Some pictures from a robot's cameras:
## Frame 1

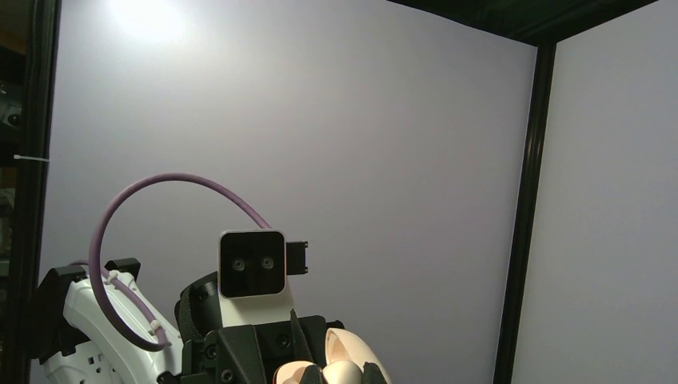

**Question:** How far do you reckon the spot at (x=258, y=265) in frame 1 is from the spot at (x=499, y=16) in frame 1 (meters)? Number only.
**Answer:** 3.838

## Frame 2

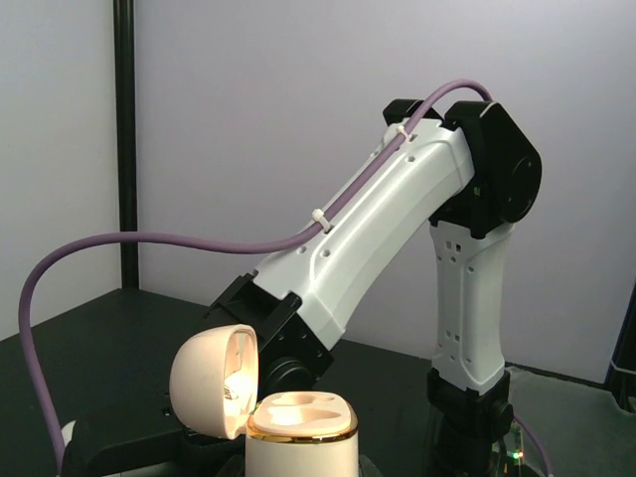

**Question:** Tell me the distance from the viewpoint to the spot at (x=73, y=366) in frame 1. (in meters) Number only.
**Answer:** 0.388

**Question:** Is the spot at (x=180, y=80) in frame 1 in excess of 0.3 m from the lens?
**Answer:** Yes

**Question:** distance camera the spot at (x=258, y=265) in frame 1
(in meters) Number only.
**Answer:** 0.220

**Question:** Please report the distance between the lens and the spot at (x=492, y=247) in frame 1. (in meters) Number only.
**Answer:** 0.849

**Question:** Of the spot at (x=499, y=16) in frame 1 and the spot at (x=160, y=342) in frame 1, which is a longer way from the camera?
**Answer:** spot at (x=499, y=16) in frame 1

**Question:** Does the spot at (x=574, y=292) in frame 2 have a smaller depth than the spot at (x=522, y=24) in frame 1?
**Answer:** Yes

